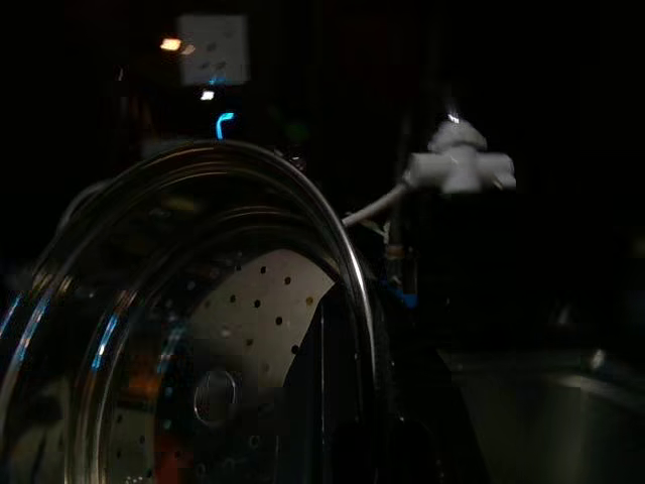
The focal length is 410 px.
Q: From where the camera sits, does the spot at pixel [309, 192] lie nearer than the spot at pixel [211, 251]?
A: yes
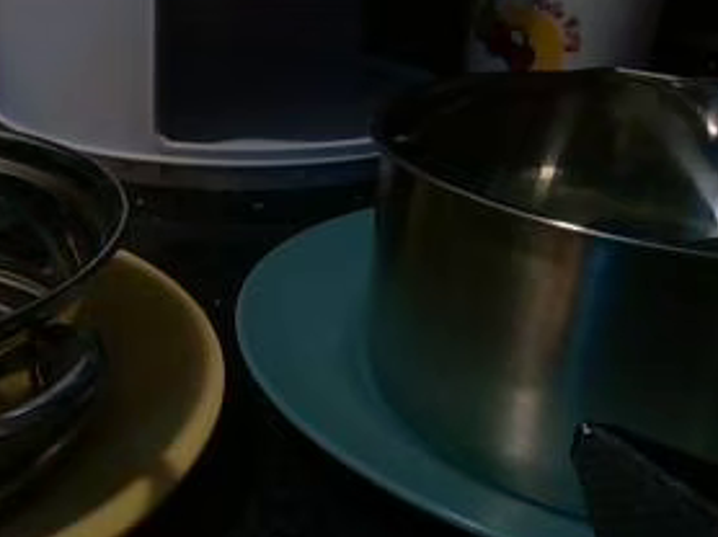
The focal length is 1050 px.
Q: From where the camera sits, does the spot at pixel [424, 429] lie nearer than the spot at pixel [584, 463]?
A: no
